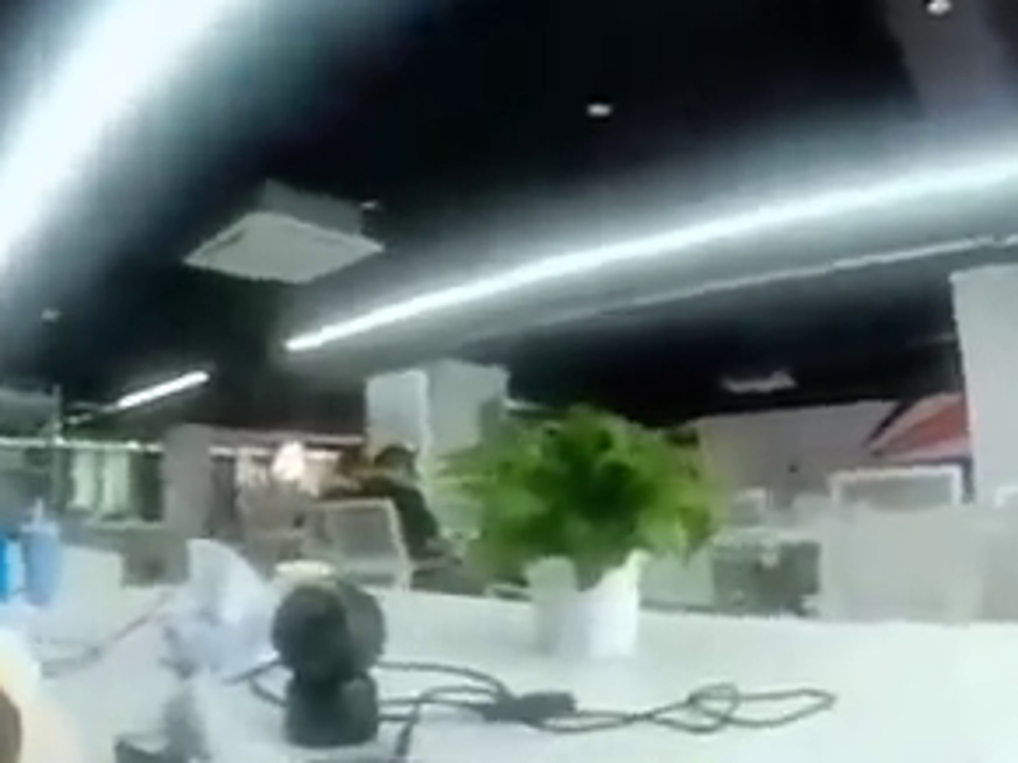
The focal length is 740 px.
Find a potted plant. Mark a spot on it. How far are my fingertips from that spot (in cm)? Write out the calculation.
Where the fingertips would meet: at (474, 750), depth ≈ 12.8 cm
Potted plant: at (582, 495), depth ≈ 84.7 cm
Ahead = object depth − fingertip depth = 84.7 − 12.8 = 71.9 cm
Right of the fingertips ≈ 18.6 cm
Down from the fingertips ≈ -0.1 cm
Straight-line distance = √(ahead² + right² + down²) = √(71.9² + 18.6² + (-0.1)²) = 74.3 cm
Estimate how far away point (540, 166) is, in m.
3.323
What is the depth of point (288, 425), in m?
5.213
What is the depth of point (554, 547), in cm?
86.3
